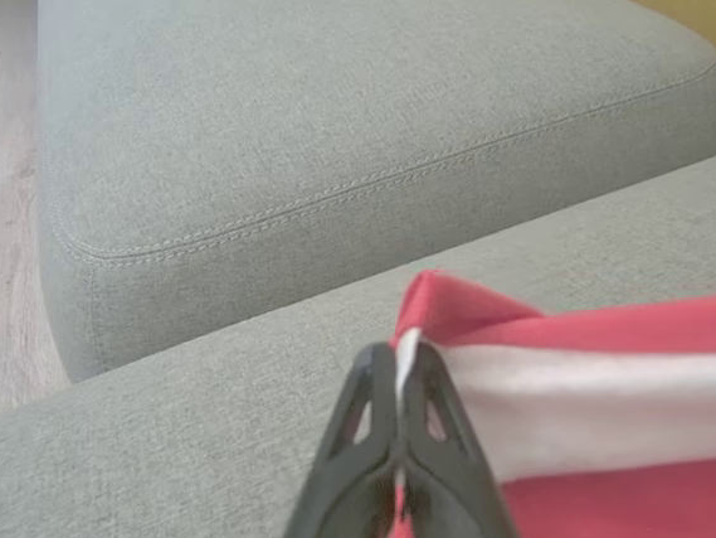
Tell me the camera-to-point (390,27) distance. about 20.2 inches
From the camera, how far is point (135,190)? about 15.8 inches
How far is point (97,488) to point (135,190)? about 9.7 inches
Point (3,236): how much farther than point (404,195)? about 26.4 inches
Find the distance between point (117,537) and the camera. about 7.0 inches
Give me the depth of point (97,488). about 7.7 inches
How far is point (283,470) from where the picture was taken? about 7.3 inches
